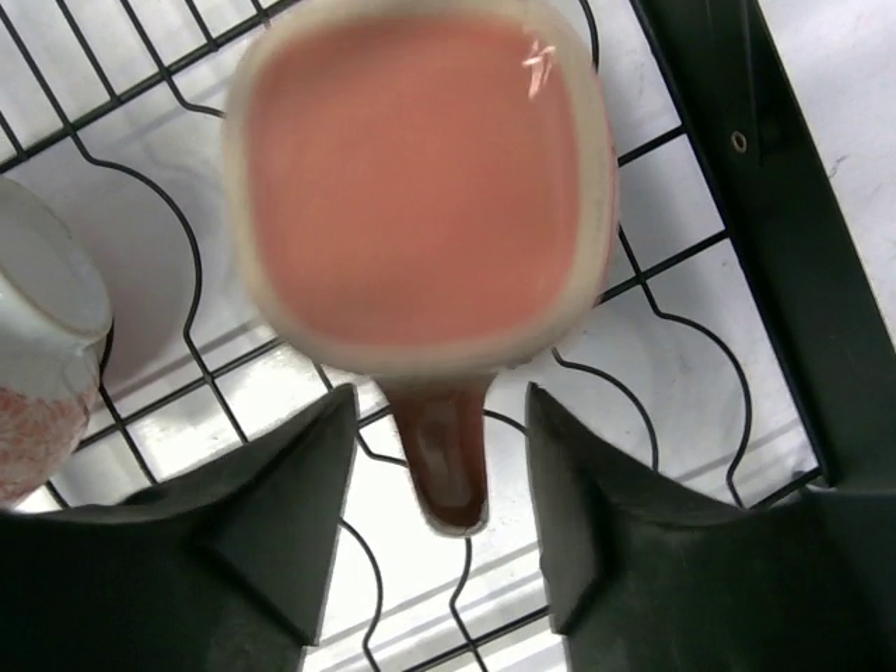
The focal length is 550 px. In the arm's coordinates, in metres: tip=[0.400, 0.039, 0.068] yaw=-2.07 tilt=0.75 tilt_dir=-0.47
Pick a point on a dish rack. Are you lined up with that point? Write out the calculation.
Dish rack: at (753, 458)
Spot straight below the gripper: (448, 373)
Gap right in the image ≈ 0.106 m
Gap up in the image ≈ -0.031 m
Image right, in the arm's axes = (cos(yaw), sin(yaw)) = (cos(-2.07), sin(-2.07)) = (-0.479, -0.878)
Image up, in the arm's axes = (-sin(yaw), cos(yaw)) = (0.878, -0.479)
Move = gap right × image right + gap up × image up = 0.106 × (-0.479, -0.878) + (-0.031) × (0.878, -0.479) = (-0.078, -0.078) m
New position = tip + move = (0.400, 0.039) + (-0.078, -0.078) = (0.322, -0.039) m
Length of the move = √((-0.078)² + (-0.078)²) = 0.110 m
Lined up (within 0.02 m)? 0.110 ≥ 0.02, so no
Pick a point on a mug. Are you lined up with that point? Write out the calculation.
Mug: at (53, 300)
Spot straight below the gripper: (448, 373)
Gap right in the image ≈ -0.098 m
Gap up in the image ≈ 0.029 m
Image right, in the arm's axes = (cos(yaw), sin(yaw)) = (cos(-2.07), sin(-2.07)) = (-0.479, -0.878)
Image up, in the arm's axes = (-sin(yaw), cos(yaw)) = (0.878, -0.479)
Move = gap right × image right + gap up × image up = -0.098 × (-0.479, -0.878) + 0.029 × (0.878, -0.479) = (0.072, 0.072) m
New position = tip + move = (0.400, 0.039) + (0.072, 0.072) = (0.472, 0.111) m
Length of the move = √(0.072² + 0.072²) = 0.102 m
Lined up (within 0.02 m)? 0.102 ≥ 0.02, so no
